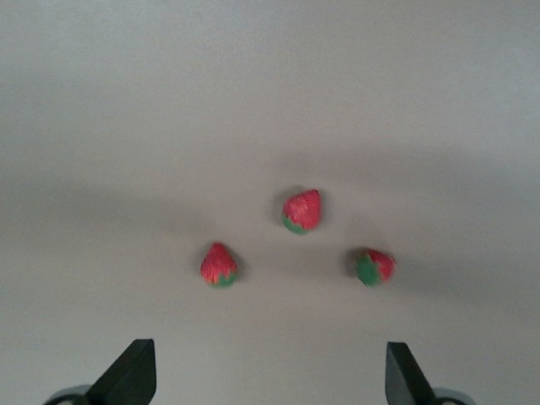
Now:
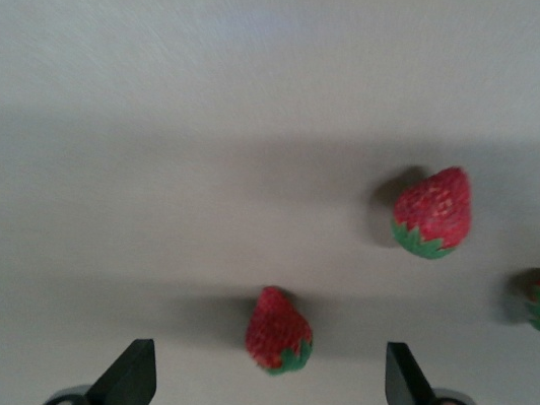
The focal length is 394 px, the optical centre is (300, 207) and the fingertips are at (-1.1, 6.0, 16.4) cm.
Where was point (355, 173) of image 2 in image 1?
[266, 185]
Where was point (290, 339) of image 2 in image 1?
[224, 269]
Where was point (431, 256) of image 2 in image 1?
[301, 234]
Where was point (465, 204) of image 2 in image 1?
[317, 209]
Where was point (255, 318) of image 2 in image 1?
[207, 257]
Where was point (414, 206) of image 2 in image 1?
[292, 207]
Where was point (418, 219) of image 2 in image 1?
[294, 214]
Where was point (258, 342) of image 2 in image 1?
[207, 270]
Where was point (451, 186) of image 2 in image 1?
[310, 199]
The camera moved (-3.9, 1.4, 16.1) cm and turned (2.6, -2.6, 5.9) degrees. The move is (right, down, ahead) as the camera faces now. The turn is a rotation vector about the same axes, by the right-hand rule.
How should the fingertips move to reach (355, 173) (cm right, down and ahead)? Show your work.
Match in image 1: (266, 185)
Lens distortion: small
Corrected for the turn = (266, 185) rotated by (-2.6, 2.6, -5.9) degrees = (283, 206)
Parallax in x = 283 − 355 = -72 px
Pixels from centre = 283 − 300 = -17 px
Depth = (focal length × move right − pixels from centre × move ahead) ÷ parallax = (394 × (-3.9) − (-17) × 16.1) ÷ (-72) = (-1536.6 − (-273.7)) ÷ (-72) = -1262.9 ÷ (-72) = 17.5 cm
Right of the camera = (x − centre x) × depth ÷ focal length = (355 − 300) × 17.5 ÷ 394 = 2.4 cm
Down from the camera = (y − centre y) × depth ÷ focal length = (173 − 207) × 17.5 ÷ 394 = -1.5 cm
From the fingertips = (right, down, depth) − fingertips = (2.4, -1.5, 17.5) − (-1.1, 6.0, 16.4) = (3.5, -7.5, 1.1) cm
Is that point where the fingertips would close? no
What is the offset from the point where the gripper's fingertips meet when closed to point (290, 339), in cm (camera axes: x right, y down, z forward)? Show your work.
Match in image 1: (224, 269)
Lens distortion: small
Corrected for the turn = (224, 269) rotated by (-2.6, 2.6, -5.9) degrees = (249, 294)
Parallax in y = 294 − 339 = -45 px
Pixels from centre = 294 − 207 = 87 px
Depth = (focal length × move down − pixels from centre × move ahead) ÷ parallax = (394 × 1.4 − 87 × 16.1) ÷ (-45) = (551.6 − 1400.7) ÷ (-45) = -849.1 ÷ (-45) = 18.9 cm
Right of the camera = (x − centre x) × depth ÷ focal length = (290 − 300) × 18.9 ÷ 394 = -0.5 cm
Down from the camera = (y − centre y) × depth ÷ focal length = (339 − 207) × 18.9 ÷ 394 = 6.3 cm
From the fingertips = (right, down, depth) − fingertips = (-0.5, 6.3, 18.9) − (-1.1, 6.0, 16.4) = (0.6, 0.3, 2.5) cm
Is that point where the fingertips would close? no
